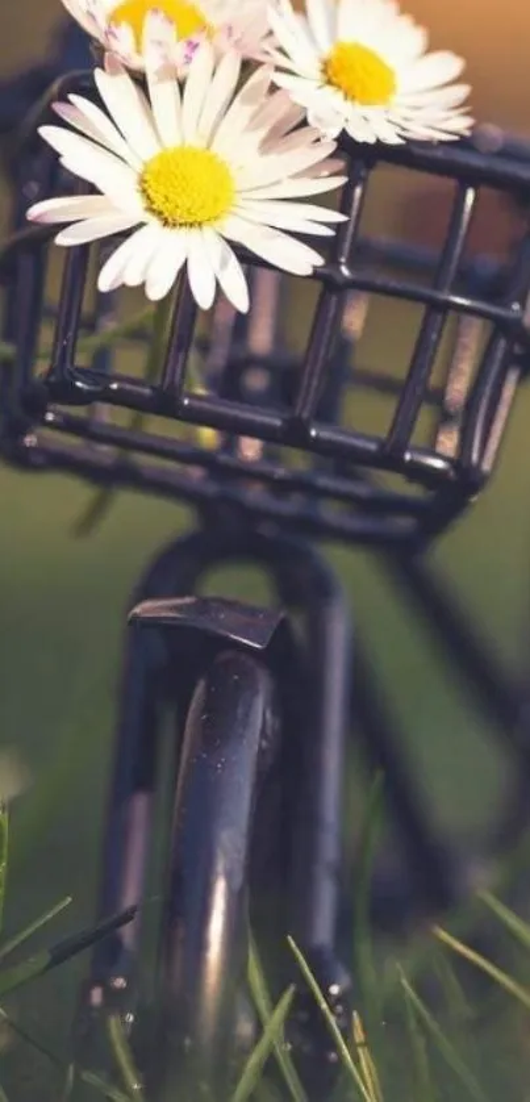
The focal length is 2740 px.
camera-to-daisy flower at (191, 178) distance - 19 cm.
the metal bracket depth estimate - 21 cm.
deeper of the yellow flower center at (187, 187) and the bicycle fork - The bicycle fork.
